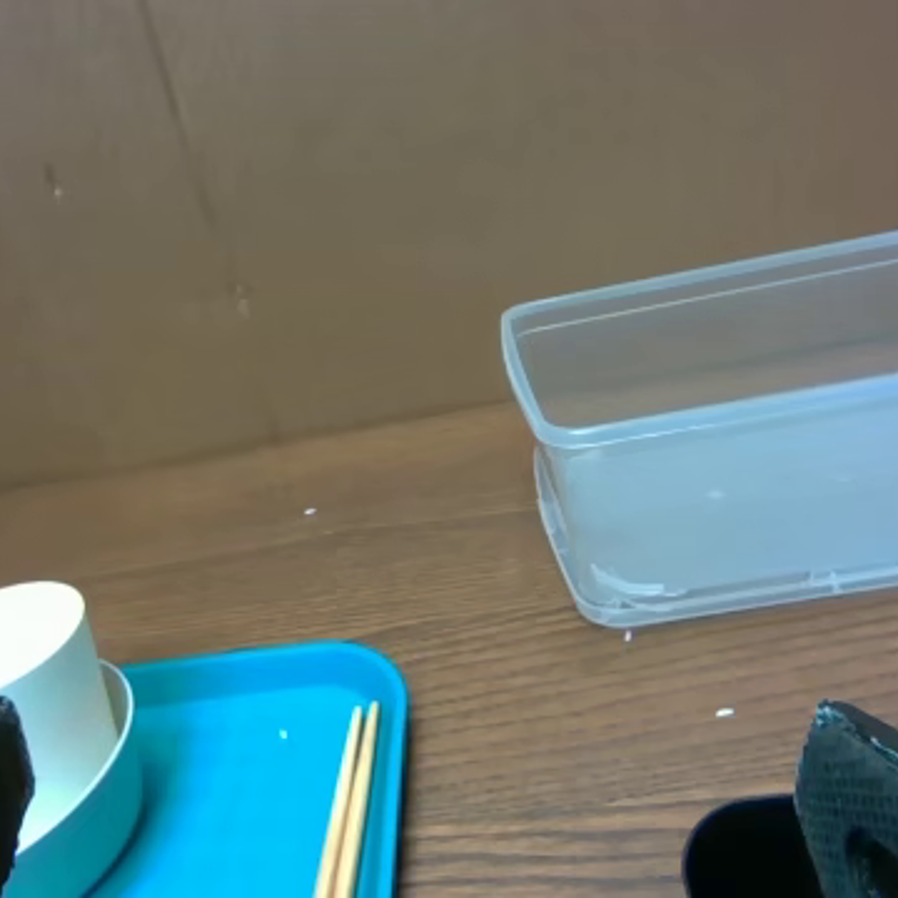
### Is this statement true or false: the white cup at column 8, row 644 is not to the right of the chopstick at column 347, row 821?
true

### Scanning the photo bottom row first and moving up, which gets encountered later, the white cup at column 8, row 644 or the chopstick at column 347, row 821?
the white cup

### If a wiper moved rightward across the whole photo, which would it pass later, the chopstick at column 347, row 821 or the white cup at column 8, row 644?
the chopstick

